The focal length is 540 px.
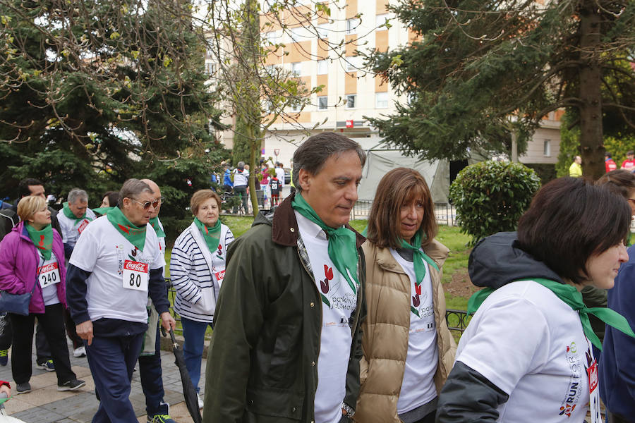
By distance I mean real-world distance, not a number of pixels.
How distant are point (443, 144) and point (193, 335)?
6374mm

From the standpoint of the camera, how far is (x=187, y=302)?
5.09m

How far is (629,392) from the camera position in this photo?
2.52 metres

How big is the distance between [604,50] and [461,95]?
2.17 m

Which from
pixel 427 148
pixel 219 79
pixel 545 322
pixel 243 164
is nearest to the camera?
pixel 545 322

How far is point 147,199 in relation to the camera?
14.3 ft

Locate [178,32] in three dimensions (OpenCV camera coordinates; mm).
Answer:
(-1670, -2144, 6527)

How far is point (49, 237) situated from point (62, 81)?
192 inches

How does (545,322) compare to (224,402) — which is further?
(224,402)

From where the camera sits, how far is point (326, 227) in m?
2.42

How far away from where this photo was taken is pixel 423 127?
9297 mm

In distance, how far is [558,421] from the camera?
172 cm

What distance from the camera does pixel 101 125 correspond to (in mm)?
13148

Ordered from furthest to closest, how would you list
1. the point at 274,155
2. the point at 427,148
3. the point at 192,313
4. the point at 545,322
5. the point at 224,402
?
the point at 274,155 > the point at 427,148 > the point at 192,313 > the point at 224,402 > the point at 545,322

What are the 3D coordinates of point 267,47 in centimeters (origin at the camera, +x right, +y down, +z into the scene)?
(-62, -205, 681)

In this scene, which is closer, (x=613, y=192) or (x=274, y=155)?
(x=613, y=192)

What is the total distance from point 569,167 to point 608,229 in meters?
27.8

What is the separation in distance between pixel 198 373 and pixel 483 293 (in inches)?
157

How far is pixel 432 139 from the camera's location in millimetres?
9523

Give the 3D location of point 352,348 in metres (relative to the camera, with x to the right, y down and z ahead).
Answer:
(0.17, 0.65, 2.60)

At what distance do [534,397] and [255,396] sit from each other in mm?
1092

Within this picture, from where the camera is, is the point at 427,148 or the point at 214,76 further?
the point at 427,148

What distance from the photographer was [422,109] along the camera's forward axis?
9992 millimetres
